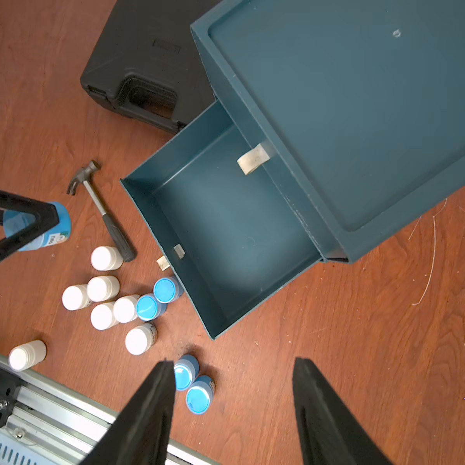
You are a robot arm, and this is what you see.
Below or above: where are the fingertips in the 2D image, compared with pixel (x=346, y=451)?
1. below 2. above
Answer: 2
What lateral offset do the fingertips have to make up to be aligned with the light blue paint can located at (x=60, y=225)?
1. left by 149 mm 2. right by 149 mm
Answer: 1
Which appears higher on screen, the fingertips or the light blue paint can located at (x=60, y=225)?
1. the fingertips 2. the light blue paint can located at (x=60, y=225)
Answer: 2
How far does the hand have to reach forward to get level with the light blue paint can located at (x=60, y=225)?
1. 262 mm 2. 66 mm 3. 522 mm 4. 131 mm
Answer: 4
